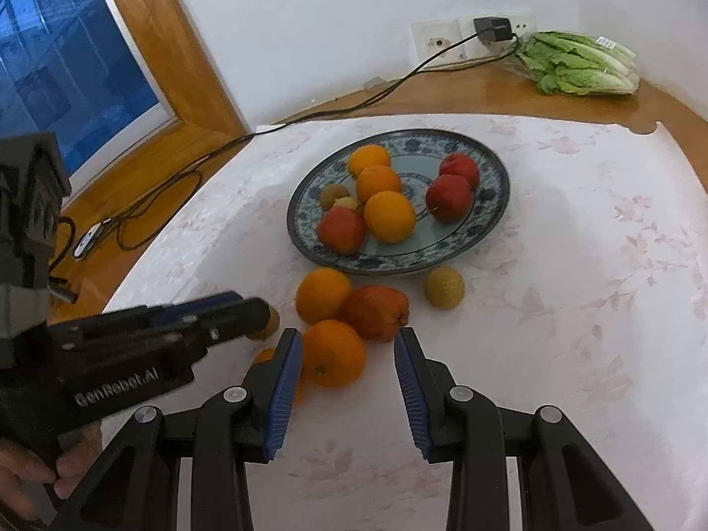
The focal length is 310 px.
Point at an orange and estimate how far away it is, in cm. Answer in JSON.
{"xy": [334, 351], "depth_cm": 14.3}
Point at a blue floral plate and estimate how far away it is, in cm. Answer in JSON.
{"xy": [417, 153], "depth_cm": 27.0}
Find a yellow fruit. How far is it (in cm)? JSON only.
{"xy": [367, 156], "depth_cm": 24.2}
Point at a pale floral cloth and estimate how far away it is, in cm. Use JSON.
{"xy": [602, 306], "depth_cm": 13.1}
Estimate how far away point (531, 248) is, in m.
0.175
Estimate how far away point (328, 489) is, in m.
0.121
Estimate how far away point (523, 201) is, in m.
0.201
